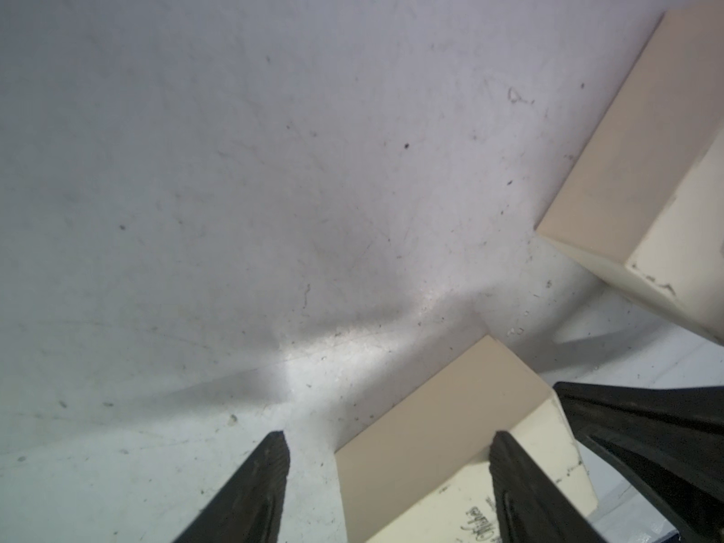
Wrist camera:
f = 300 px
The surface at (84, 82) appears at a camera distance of 68 millimetres.
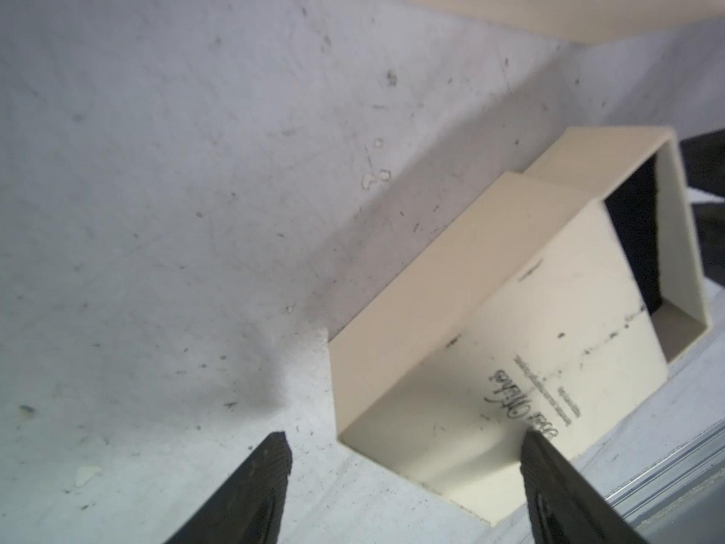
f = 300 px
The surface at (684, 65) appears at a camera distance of 86 millimetres.
